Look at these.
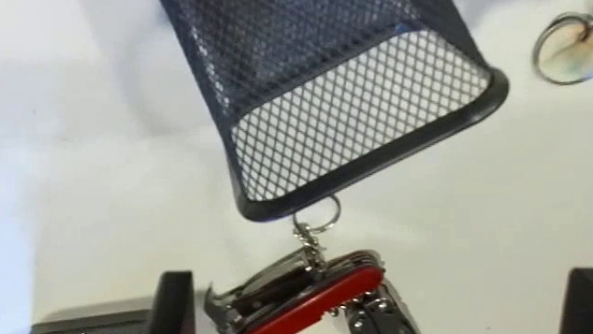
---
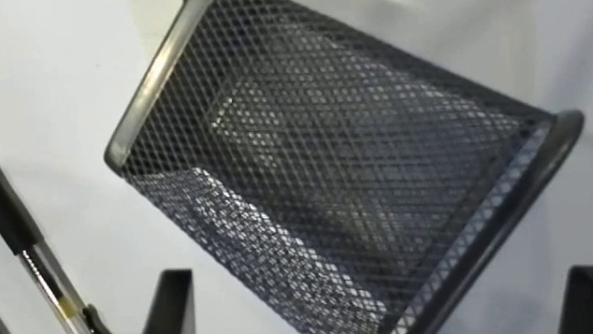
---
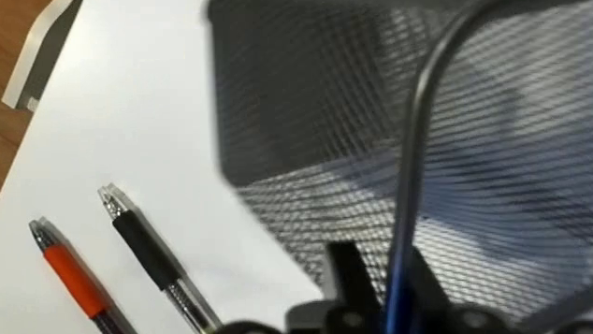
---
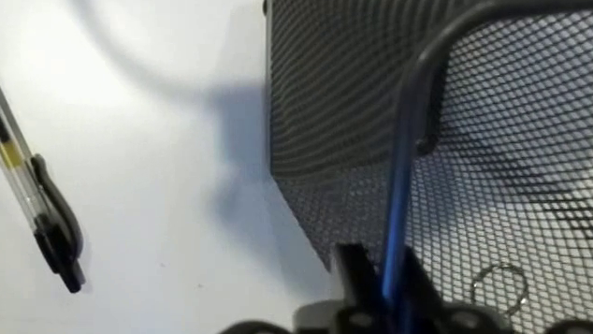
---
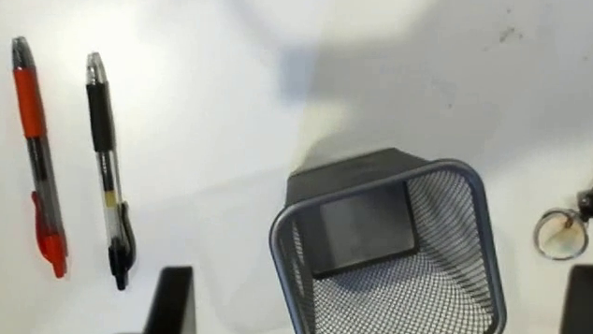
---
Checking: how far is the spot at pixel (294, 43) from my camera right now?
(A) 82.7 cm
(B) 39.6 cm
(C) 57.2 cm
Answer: B
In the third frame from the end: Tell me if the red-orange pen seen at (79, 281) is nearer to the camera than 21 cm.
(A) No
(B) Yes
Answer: A
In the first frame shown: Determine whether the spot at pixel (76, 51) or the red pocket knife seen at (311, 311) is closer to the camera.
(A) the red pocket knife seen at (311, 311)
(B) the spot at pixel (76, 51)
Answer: B
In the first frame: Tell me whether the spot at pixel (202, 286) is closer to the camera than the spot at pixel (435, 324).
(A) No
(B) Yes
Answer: B
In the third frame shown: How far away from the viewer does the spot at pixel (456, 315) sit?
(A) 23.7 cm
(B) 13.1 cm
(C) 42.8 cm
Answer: B
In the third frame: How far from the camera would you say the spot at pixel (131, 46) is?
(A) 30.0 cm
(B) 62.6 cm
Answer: A
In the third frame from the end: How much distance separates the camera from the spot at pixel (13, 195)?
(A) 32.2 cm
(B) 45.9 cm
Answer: A
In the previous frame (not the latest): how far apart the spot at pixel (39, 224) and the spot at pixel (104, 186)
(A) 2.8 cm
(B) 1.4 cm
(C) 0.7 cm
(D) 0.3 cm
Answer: A
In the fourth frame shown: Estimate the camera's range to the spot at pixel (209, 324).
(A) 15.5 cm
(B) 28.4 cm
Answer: B
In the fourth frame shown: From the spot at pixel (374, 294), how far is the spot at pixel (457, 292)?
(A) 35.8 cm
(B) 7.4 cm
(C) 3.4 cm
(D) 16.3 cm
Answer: D
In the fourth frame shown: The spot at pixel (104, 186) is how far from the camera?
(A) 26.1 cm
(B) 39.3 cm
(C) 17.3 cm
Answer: A
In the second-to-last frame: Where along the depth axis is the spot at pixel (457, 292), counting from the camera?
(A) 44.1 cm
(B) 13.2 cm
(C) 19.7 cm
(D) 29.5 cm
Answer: D
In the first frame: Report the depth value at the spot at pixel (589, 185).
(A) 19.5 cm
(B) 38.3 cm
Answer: B
